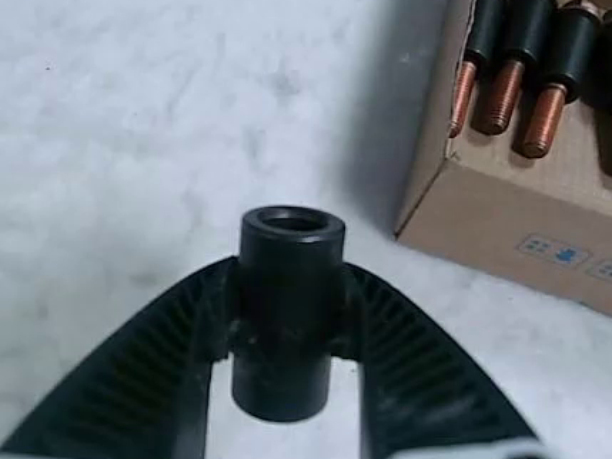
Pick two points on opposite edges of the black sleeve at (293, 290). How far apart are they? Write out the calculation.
True size ≈ 4.4 cm
Endpoints: (293, 207), (293, 421)
Size in the image = 421 - 207 = 214 px
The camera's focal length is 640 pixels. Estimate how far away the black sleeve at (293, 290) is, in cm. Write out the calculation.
Depth = focal length × true size / size in the image = 640 × 4.4 / 214 = 13.2 cm
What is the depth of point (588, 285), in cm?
20.0
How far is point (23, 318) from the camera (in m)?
0.185
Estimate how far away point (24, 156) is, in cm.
21.1
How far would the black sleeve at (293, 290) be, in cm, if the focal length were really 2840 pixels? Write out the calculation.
Depth = focal length × true size / size in the image = 2840 × 4.4 / 214 = 58.4 cm
